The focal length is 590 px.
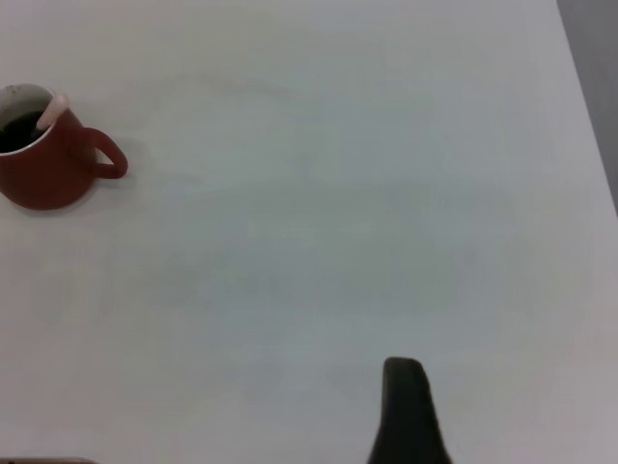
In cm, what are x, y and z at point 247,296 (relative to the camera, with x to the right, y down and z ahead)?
(-5.0, 5.3, 52.1)

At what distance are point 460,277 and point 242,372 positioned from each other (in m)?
0.209

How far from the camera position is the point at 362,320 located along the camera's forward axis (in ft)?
1.672

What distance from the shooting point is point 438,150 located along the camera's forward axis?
0.595 m

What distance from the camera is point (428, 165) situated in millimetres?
587

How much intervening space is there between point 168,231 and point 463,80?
353mm

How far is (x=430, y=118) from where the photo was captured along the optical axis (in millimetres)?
615

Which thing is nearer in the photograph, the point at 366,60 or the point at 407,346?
the point at 407,346

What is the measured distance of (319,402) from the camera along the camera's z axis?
1.563 feet

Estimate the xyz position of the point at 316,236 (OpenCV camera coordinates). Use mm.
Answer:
(12, -1, 550)

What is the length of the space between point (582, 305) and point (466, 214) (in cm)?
12.8

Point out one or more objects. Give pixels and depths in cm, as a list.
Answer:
- red cup [48, 164]: 50.8 cm
- pink spoon [51, 113]: 49.2 cm

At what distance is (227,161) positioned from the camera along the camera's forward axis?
59.1 centimetres

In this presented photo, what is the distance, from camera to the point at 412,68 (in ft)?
2.131

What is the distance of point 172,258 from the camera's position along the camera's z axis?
540 millimetres

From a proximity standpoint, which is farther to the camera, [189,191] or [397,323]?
[189,191]

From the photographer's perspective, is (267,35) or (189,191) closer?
(189,191)

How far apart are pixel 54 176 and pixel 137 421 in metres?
0.225
